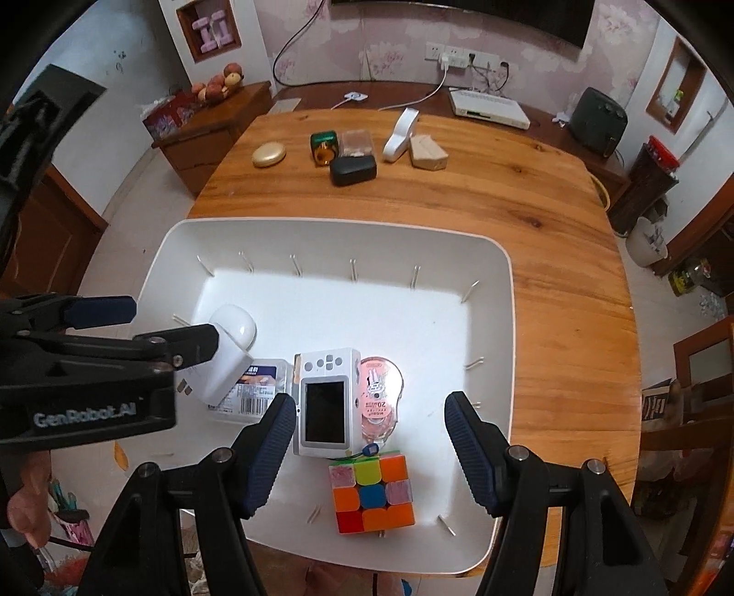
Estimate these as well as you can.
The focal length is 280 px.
[request] which of the spot at (241, 461) and the spot at (447, 203) does the camera see from farther away
[reply] The spot at (447, 203).
[request] What's the range from the camera to the spot at (326, 354)?
[reply] ~22.3 cm.
[request] Work out how far the spot at (529, 430) is from the camera's viewpoint.
[reply] ~22.2 cm.
[request] Measure the spot at (529, 430) to the spot at (447, 203), straight line.
[reply] ~26.6 cm.
[request] nearer the camera? the spot at (438, 105) or the spot at (435, 304)
[reply] The spot at (435, 304).
[request] What's the depth to the spot at (375, 131)?
[reply] ~36.9 cm.
[request] Please compute the straight-line distance between the spot at (241, 461) and the spot at (435, 304).
[reply] ~22.6 cm.
